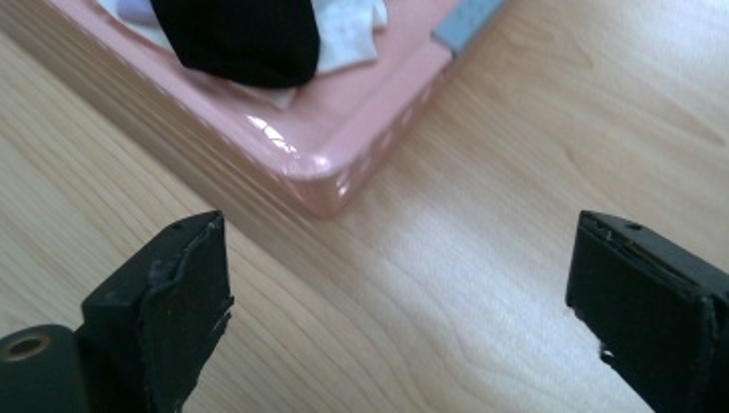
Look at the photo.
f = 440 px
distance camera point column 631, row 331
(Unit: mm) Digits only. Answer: 78
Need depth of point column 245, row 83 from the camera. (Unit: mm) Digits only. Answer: 213
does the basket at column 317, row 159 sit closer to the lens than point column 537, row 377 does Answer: yes
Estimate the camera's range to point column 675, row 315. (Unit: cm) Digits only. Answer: 7
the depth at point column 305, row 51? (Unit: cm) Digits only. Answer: 21
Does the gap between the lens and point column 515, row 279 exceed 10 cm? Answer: yes
